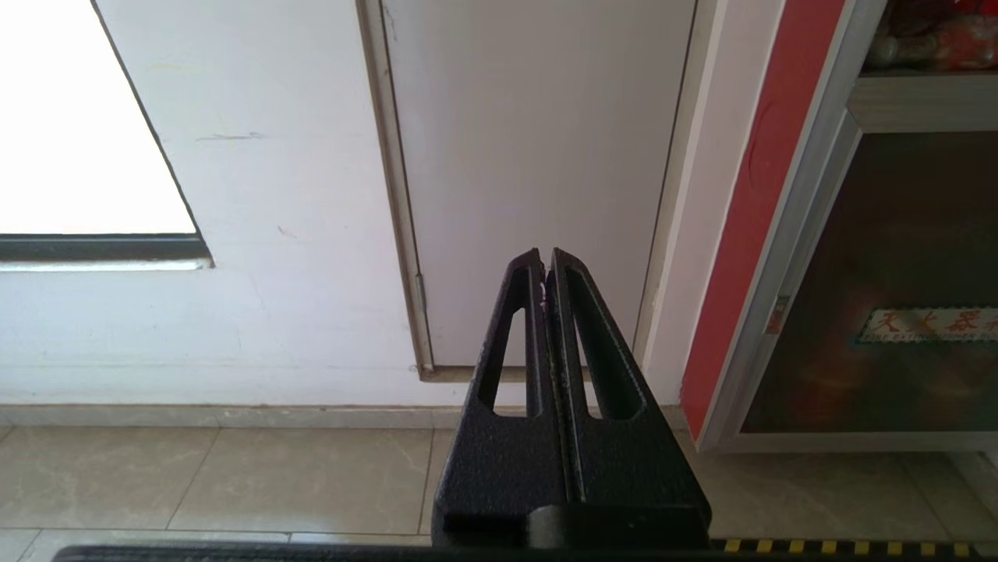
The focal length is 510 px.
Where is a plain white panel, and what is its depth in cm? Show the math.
Position in the image: (539, 157)
Endpoints: (408, 182), (663, 182)
Span in pixels = 663 - 408 = 255 px
Physical span: about 51.2 cm
Distance = focal length * physical span / span in pixels = 510 * 51.2 / 255 = 102.4 cm
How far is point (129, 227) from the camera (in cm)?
118.6
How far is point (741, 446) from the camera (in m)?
1.15
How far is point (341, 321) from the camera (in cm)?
123.0
